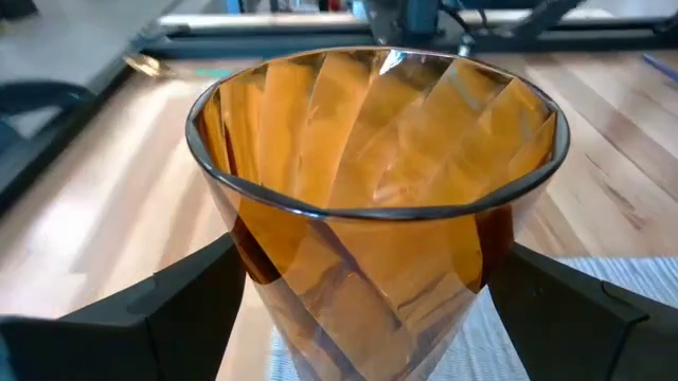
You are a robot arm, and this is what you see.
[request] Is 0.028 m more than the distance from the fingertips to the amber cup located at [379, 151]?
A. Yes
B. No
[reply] B. No
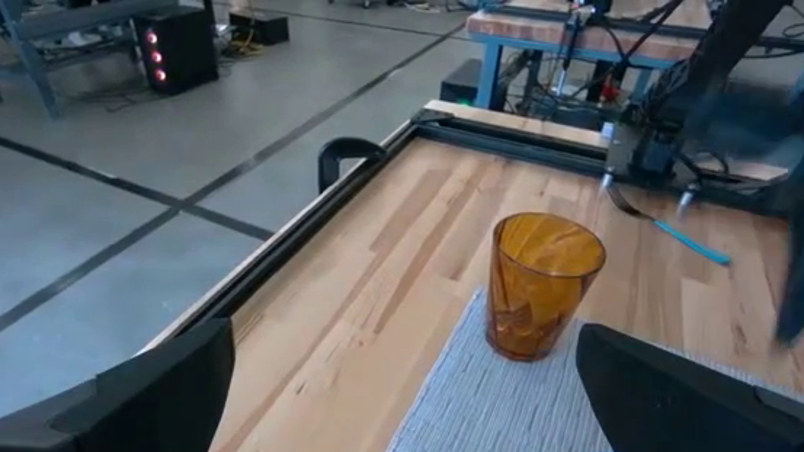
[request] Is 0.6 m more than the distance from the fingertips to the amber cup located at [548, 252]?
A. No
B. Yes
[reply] B. Yes
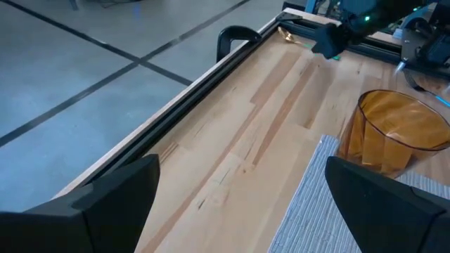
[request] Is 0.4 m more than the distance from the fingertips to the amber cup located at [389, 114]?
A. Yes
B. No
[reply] A. Yes
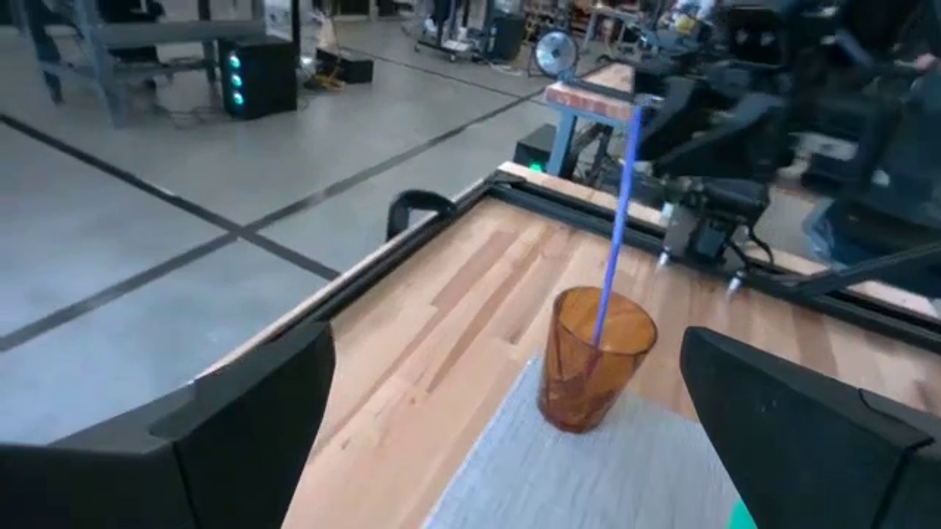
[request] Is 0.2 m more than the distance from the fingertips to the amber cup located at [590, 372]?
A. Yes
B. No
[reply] B. No
